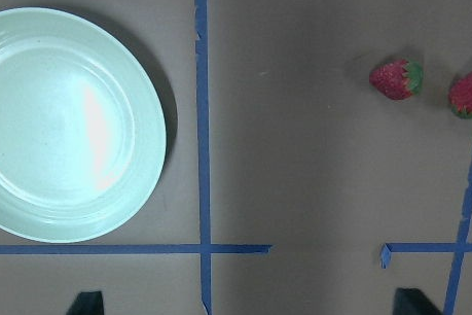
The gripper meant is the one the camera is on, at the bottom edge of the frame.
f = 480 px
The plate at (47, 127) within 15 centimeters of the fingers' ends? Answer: No.
